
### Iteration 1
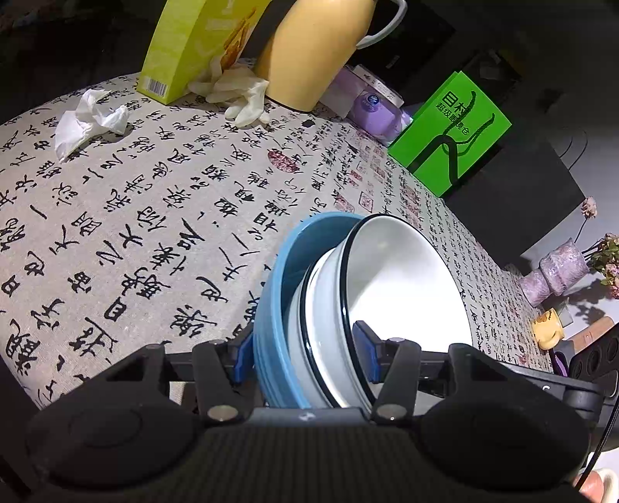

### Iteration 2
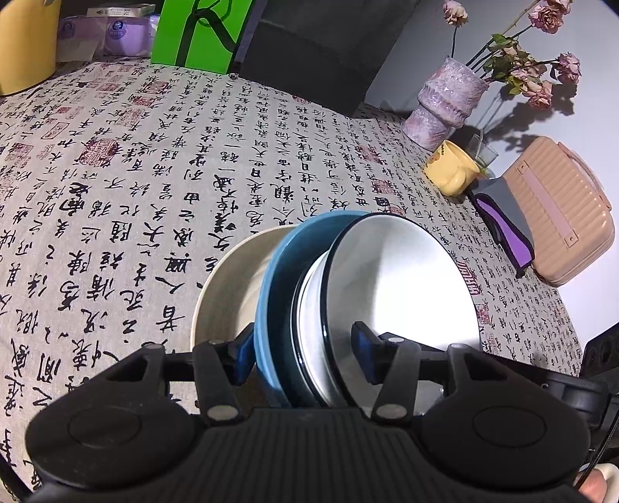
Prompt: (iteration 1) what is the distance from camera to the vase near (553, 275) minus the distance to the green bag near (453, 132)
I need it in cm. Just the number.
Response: 9.6

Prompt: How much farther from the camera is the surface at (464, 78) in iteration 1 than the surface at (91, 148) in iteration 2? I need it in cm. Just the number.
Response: 23.3

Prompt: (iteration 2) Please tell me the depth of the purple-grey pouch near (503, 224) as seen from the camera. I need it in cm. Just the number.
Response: 48.4

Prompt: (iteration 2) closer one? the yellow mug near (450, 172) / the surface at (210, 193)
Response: surface at (210, 193)

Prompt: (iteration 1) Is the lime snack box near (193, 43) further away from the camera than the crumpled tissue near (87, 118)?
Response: Yep.

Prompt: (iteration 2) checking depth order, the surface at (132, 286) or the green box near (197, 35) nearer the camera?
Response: surface at (132, 286)

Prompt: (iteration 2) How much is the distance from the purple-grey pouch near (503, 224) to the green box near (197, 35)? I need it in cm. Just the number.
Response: 71.5

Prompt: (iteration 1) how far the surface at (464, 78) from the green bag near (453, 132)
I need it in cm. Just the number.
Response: 13.6

